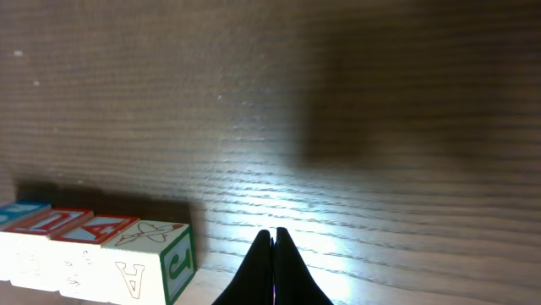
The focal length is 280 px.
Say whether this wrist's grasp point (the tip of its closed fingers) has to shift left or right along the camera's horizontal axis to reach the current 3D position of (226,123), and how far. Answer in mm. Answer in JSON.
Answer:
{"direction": "left", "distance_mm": 19}

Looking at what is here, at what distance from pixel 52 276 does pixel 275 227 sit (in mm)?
111

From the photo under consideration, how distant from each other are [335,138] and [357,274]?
66 millimetres

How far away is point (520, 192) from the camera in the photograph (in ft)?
0.354

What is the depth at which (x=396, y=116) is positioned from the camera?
0.112 metres

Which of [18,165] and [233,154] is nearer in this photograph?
[233,154]

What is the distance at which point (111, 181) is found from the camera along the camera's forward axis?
15.0 cm

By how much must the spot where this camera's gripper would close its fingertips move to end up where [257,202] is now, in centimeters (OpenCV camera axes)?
(-0.5, -1.0, 3.9)

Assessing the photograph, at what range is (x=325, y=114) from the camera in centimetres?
11.8

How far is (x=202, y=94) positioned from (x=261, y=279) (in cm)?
9.1

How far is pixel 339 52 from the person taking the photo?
112mm

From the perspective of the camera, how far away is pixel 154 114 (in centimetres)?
13.6

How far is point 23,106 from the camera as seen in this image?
15.3 centimetres

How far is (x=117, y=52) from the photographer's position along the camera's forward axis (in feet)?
0.439

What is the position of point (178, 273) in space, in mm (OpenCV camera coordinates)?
(-43, 58, 131)

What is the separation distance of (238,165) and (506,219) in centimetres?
11.5

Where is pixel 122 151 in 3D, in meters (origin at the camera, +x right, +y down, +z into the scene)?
(-0.077, 0.000, 0.144)

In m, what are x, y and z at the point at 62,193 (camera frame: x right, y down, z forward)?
(-0.120, 0.025, 0.160)

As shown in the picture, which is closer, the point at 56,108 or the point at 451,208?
the point at 451,208

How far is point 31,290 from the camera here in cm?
18.3

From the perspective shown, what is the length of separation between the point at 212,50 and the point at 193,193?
0.231 ft

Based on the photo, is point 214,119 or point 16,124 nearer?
point 214,119

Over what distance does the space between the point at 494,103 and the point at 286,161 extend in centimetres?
8.4

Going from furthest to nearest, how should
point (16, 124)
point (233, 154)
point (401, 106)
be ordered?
point (16, 124), point (233, 154), point (401, 106)

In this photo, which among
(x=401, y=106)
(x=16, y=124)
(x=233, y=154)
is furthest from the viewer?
(x=16, y=124)

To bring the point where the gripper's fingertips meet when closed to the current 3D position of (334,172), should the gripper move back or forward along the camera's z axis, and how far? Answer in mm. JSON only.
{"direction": "forward", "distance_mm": 28}

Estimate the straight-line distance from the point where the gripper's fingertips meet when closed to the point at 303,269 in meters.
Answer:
0.031
